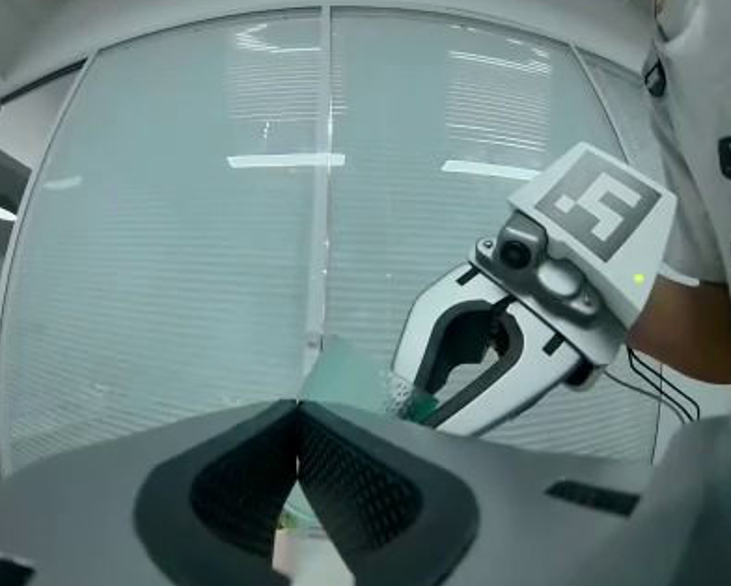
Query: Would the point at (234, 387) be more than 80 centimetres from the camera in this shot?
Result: No
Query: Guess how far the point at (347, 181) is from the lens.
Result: Around 66.4 centimetres.
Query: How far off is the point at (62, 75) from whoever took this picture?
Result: Roughly 62.2 centimetres from the viewpoint.
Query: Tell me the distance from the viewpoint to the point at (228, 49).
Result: Roughly 69.3 centimetres from the viewpoint.
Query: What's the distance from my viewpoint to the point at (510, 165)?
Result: Somewhere near 73.3 centimetres.
